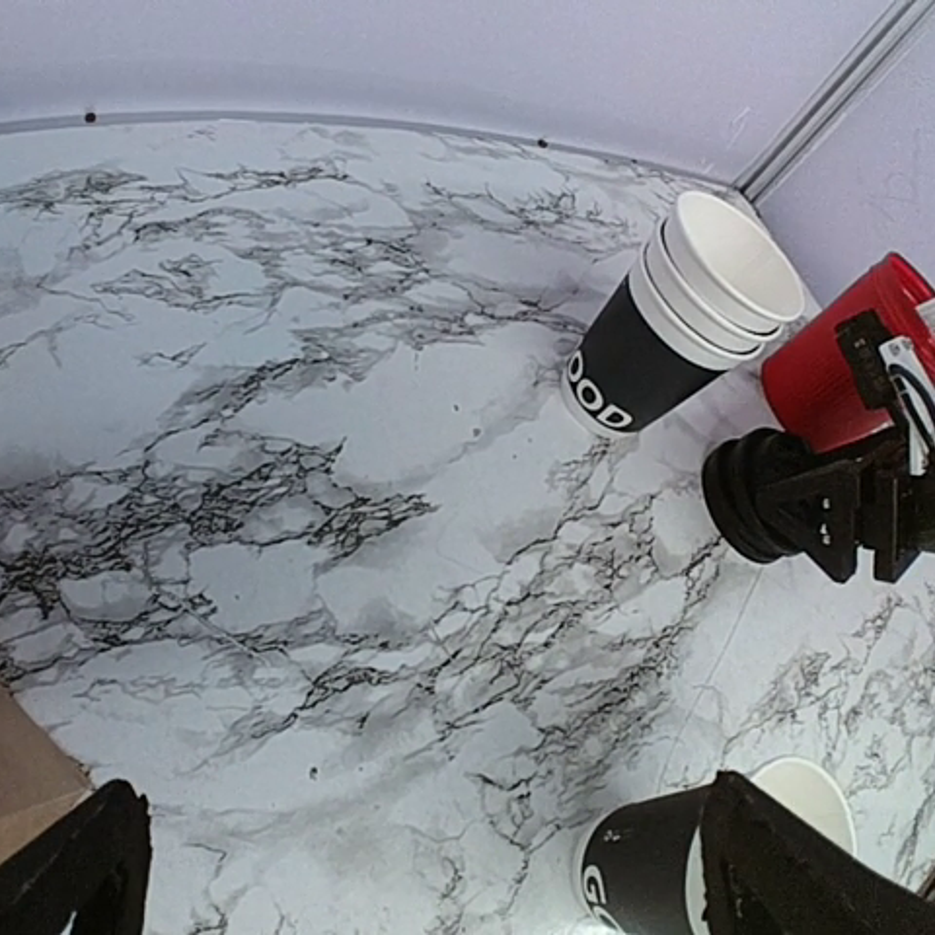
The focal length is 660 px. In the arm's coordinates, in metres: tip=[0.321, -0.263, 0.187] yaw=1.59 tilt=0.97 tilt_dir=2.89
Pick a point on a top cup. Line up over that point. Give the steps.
Top cup: at (706, 252)
Spot straight below the gripper: (265, 807)
Gap right in the picture ≈ 0.174 m
Gap up in the picture ≈ 0.246 m
Picture right, in the arm's axes = (cos(yaw), sin(yaw)) = (cos(1.59), sin(1.59)) = (-0.019, 1.000)
Picture up, in the arm's axes = (-sin(yaw), cos(yaw)) = (-1.000, -0.019)
Move = gap right * picture right + gap up * picture up = 0.174 * (-0.019, 1.000) + 0.246 * (-1.000, -0.019) = (-0.249, 0.169) m
Target = tip + move = (0.321, -0.263) + (-0.249, 0.169) = (0.072, -0.094) m
Length of the move = sqrt((-0.249)^2 + 0.169^2) = 0.301 m
Lined up before the move (within 0.02 m)? 0.301 >= 0.02, so no
